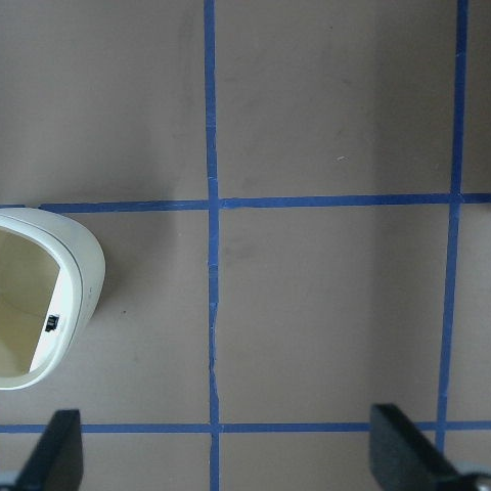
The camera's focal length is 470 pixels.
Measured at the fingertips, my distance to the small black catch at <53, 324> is 23 cm.
